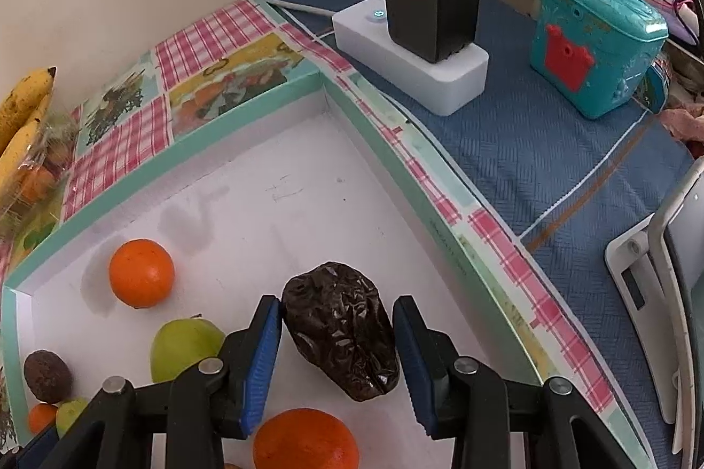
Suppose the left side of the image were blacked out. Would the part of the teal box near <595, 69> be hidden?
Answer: no
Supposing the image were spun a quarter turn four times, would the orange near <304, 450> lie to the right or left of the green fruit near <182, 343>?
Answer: right
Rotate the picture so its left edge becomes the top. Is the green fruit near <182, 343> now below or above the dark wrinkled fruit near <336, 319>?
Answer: above
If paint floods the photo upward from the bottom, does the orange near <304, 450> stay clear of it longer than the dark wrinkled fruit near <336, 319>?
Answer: no
